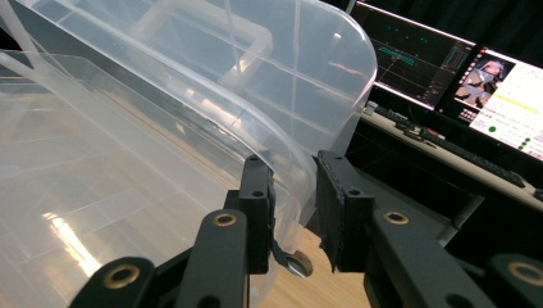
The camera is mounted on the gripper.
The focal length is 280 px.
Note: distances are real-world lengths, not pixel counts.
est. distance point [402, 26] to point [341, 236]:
1.60 m.
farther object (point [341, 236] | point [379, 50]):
Point [379, 50].
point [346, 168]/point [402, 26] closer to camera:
Point [346, 168].
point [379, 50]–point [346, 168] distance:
1.57 m.
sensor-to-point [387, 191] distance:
1.58 m.
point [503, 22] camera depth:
1.37 m.
